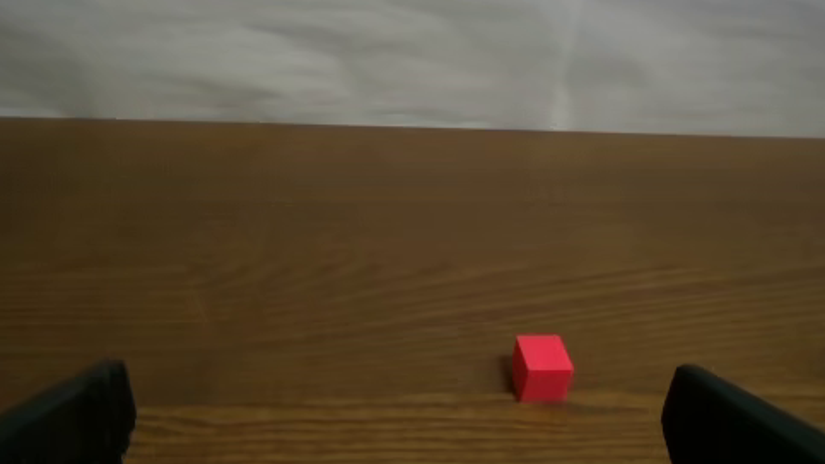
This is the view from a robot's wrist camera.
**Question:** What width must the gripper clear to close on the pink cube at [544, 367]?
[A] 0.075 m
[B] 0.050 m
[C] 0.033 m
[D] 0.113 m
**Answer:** C

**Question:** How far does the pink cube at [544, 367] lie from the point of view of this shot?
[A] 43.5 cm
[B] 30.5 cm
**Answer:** B

